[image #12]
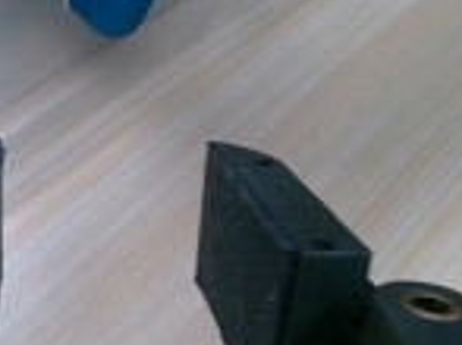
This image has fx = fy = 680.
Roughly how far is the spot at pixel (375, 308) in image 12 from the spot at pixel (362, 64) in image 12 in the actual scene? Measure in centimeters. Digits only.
18.7
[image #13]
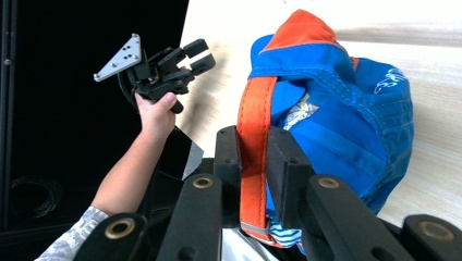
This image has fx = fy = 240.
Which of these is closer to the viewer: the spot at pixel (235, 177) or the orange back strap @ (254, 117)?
spot at pixel (235, 177)
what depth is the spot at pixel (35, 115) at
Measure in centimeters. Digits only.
101.8
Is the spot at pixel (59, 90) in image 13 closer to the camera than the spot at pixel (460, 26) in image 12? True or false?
False
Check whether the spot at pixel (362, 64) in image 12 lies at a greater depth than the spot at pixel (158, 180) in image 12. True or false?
True
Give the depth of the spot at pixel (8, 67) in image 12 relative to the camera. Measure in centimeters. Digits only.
19.3
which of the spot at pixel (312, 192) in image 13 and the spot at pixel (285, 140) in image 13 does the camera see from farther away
spot at pixel (285, 140) in image 13
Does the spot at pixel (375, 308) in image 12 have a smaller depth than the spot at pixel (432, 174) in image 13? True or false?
True
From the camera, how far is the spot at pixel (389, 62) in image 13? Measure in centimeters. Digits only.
20.5
